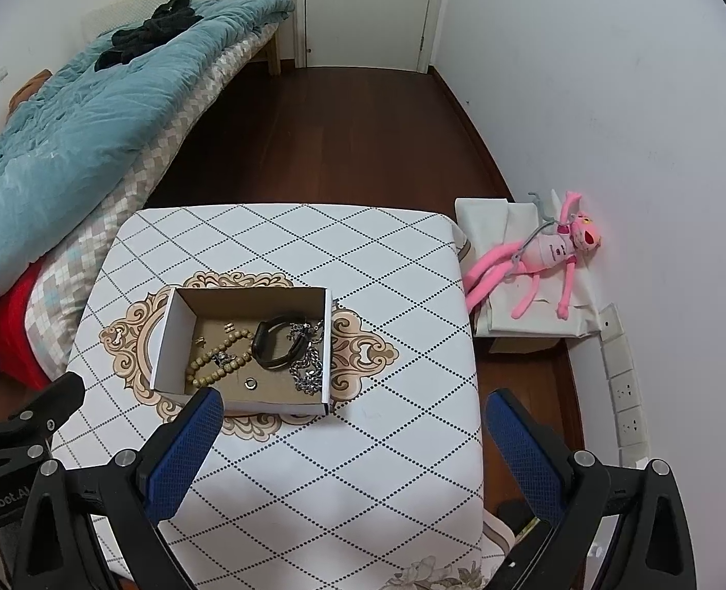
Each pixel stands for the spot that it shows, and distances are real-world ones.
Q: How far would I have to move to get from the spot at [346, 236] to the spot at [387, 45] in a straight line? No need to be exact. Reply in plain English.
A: I'd say 201 cm.
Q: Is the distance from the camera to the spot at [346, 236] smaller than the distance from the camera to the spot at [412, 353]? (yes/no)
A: No.
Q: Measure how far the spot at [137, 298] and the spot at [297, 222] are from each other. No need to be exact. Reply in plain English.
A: Looks like 26 cm.
